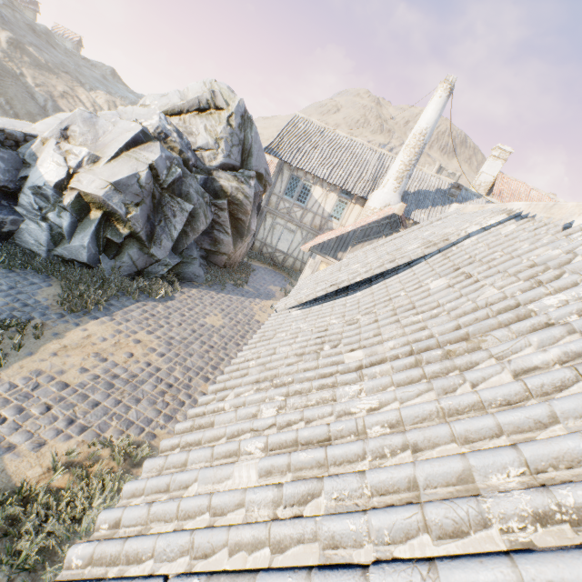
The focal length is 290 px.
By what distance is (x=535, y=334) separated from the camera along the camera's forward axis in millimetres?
1657

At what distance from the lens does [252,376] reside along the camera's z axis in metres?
2.77

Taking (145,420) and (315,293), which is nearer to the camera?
(315,293)

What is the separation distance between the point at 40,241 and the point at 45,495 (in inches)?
296

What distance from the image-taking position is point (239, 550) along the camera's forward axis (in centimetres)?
117

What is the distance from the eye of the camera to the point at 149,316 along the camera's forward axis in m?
8.49

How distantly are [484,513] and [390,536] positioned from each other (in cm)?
31

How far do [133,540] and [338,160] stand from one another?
721 inches

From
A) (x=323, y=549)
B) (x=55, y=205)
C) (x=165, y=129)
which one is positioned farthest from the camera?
(x=165, y=129)

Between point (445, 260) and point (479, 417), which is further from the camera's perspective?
point (445, 260)

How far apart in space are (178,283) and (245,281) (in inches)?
128

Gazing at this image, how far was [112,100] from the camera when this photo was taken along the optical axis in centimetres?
5075

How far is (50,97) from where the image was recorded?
38594 mm

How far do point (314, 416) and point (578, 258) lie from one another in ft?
7.74

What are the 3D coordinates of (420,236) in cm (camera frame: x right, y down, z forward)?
(247, -103, 555)

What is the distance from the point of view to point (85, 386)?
18.7 ft

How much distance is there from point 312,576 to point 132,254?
1059 cm

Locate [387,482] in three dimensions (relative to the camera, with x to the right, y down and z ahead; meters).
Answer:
(0.39, 0.78, 1.18)

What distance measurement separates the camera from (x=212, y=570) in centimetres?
114

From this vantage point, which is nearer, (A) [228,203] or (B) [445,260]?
(B) [445,260]

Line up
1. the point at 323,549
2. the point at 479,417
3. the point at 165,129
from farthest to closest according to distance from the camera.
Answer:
the point at 165,129 → the point at 479,417 → the point at 323,549

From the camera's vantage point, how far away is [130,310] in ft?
27.5

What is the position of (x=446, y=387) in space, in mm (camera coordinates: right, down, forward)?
(863, 536, 1610)
